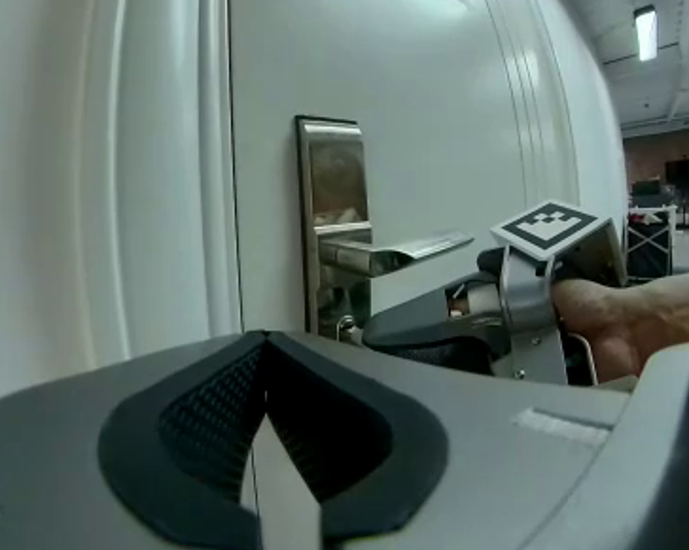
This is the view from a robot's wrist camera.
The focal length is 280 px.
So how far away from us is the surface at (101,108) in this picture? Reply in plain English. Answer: The camera is separated from the surface at (101,108) by 0.117 m.
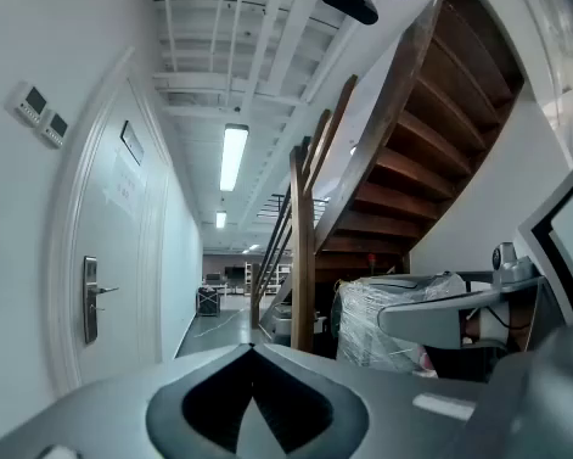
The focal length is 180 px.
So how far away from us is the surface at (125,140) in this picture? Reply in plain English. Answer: The camera is separated from the surface at (125,140) by 0.653 m.
